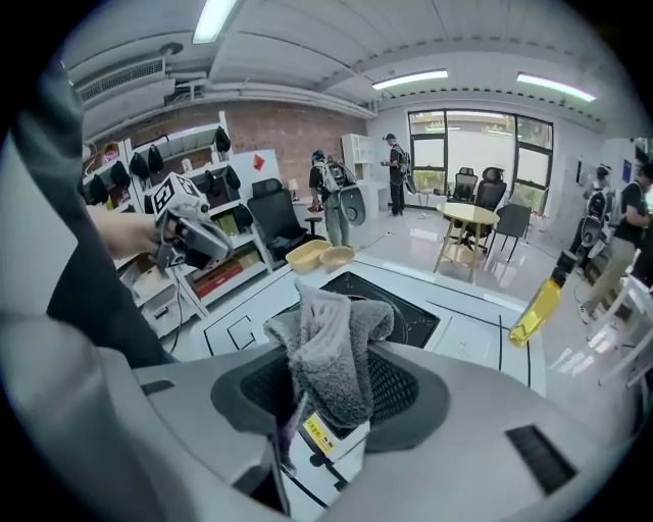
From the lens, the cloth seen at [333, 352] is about 7cm away.
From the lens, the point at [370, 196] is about 346cm away.
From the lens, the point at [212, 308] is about 162cm away.
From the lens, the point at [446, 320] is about 21cm away.
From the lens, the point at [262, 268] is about 203cm away.
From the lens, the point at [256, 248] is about 207cm away.
